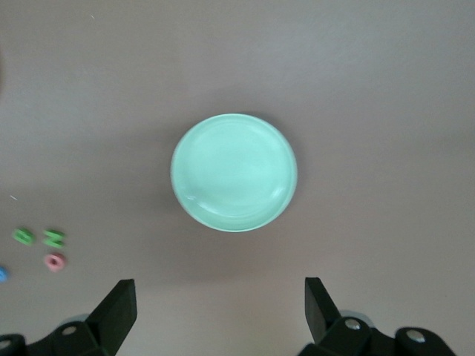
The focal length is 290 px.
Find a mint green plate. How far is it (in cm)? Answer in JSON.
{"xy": [234, 166], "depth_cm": 48.0}
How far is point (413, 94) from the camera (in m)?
0.431
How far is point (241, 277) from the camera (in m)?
0.547
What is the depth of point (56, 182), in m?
0.510
